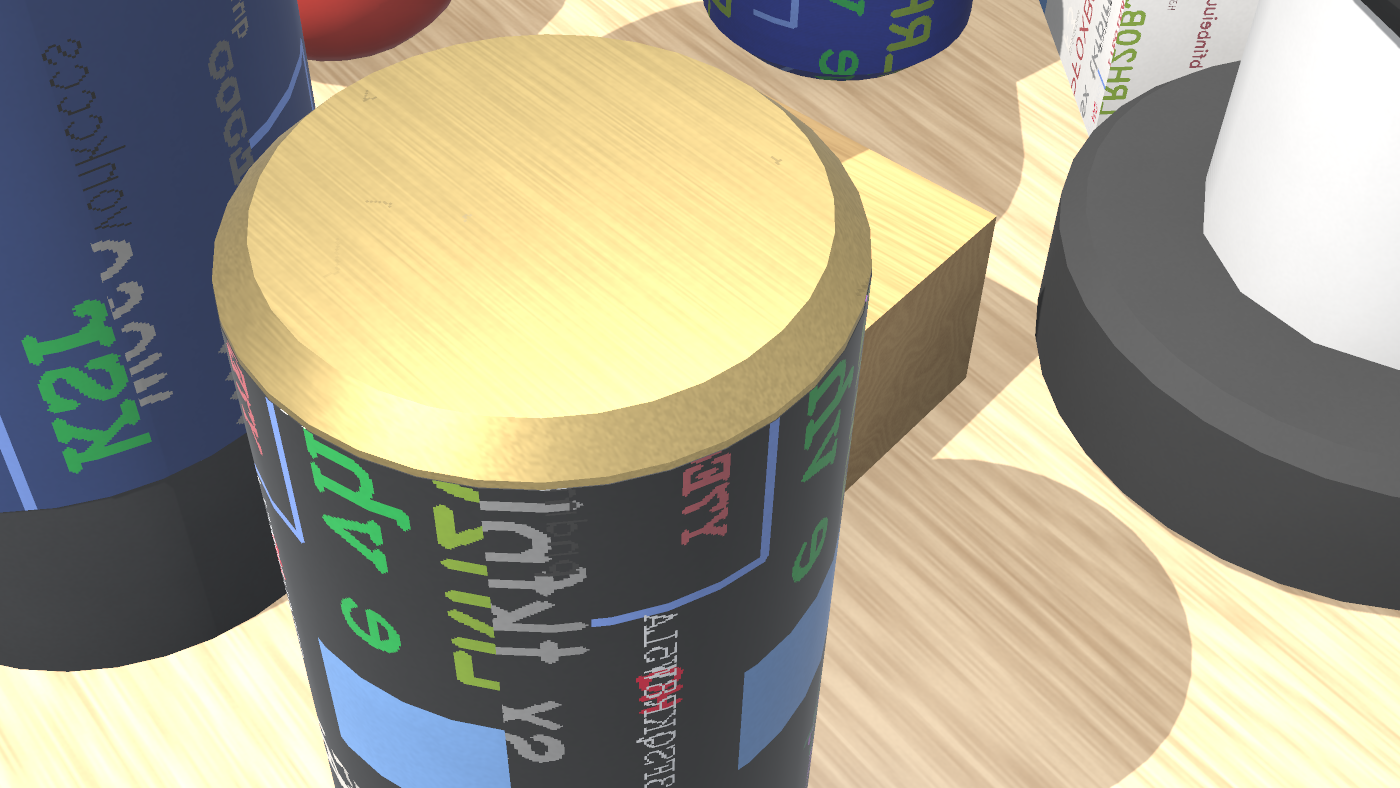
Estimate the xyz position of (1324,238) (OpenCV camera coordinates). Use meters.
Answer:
(0.099, -0.025, 0.275)

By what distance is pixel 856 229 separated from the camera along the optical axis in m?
0.17

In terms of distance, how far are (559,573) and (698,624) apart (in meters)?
0.02

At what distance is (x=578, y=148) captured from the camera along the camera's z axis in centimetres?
17.9

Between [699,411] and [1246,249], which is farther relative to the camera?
[1246,249]

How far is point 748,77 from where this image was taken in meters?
0.39

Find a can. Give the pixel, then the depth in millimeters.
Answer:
(552, 414), 153 millimeters

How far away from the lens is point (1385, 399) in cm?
27.8

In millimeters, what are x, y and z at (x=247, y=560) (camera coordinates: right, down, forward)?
(-72, 27, 278)

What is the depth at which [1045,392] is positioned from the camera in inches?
12.84

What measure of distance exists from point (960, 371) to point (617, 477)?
179 mm

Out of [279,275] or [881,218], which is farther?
[881,218]

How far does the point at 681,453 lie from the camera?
15.6 centimetres

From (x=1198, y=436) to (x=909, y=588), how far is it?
0.176 ft

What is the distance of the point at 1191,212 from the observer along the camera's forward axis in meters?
0.31

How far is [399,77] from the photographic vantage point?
0.613ft

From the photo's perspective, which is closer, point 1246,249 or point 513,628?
point 513,628

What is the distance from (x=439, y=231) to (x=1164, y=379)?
15.3 cm
